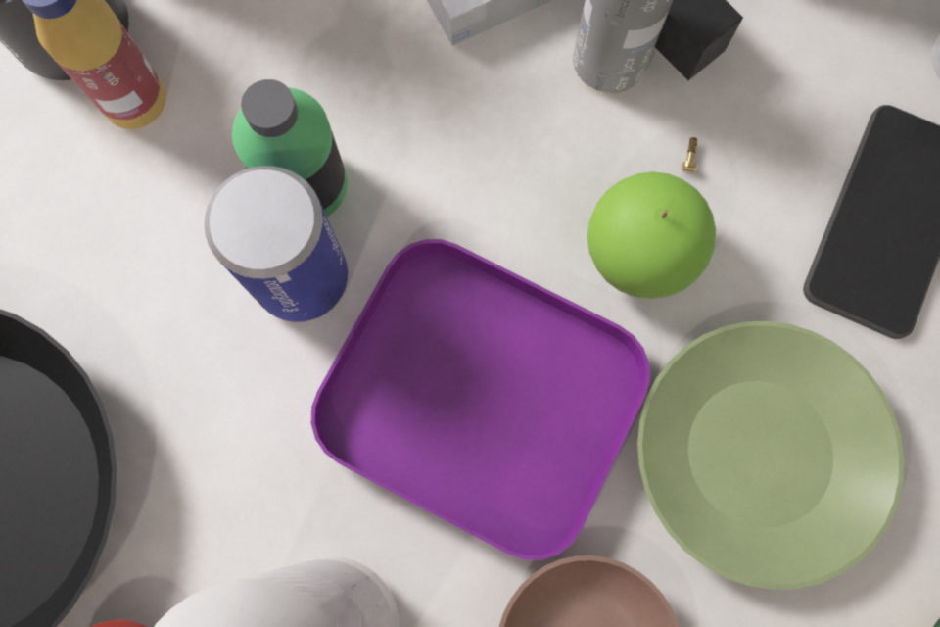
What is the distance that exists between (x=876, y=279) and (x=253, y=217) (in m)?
0.41

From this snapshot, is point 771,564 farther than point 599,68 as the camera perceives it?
No

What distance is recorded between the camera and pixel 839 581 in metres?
0.58

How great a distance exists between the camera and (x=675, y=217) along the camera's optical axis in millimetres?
553

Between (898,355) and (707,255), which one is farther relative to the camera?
(898,355)

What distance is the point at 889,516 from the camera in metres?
0.56

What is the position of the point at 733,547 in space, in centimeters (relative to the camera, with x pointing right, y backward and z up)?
(16.6, -57.1, -14.7)

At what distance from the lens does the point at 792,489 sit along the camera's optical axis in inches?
23.11

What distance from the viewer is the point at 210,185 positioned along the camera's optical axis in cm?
63.5

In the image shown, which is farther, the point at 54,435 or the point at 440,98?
the point at 440,98

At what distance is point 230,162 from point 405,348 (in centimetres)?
18.4

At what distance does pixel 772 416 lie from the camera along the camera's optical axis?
59.7cm

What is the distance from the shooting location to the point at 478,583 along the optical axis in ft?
1.89

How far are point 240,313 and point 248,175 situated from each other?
0.446ft

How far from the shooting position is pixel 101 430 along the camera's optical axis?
56.3 cm

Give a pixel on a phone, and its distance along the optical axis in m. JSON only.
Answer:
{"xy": [883, 227], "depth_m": 0.623}

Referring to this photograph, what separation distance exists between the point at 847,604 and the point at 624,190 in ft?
0.98

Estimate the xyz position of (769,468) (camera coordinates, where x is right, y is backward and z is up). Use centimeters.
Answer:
(19.5, -59.0, -10.1)

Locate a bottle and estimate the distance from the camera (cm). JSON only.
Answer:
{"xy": [290, 138], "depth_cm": 52.9}
